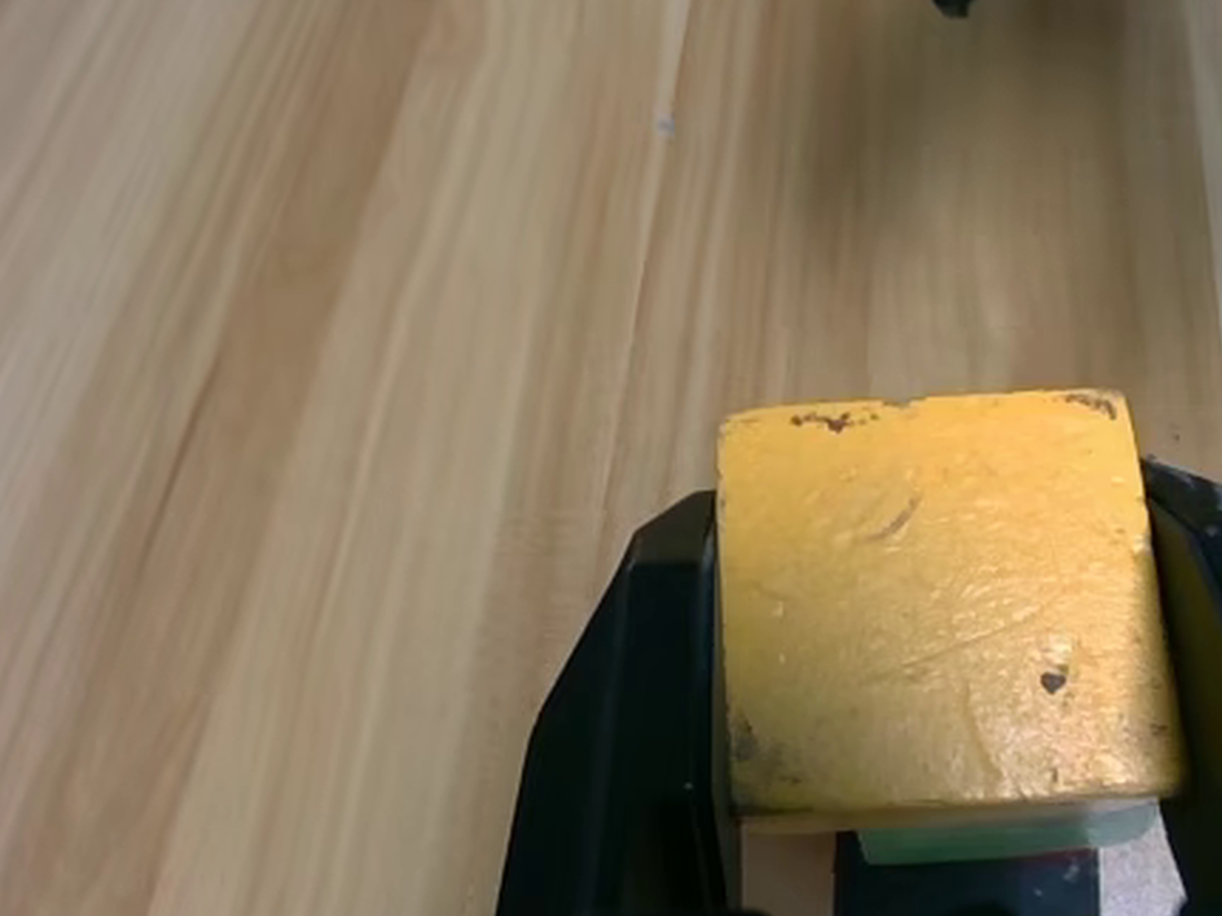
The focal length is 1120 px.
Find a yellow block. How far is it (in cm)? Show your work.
Position in the image: (945, 656)
Edges: (933, 400), (958, 822)
Size in the image = sqrt((958 - 933)^2 + (822 - 400)^2) = 423 px
Actual size ≈ 4.2 cm
Distance = focal length * actual size / size in the image = 1120 * 4.2 / 423 = 11.1 cm
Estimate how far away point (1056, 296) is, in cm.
26.0
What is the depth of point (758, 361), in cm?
26.1
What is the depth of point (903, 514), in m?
0.11
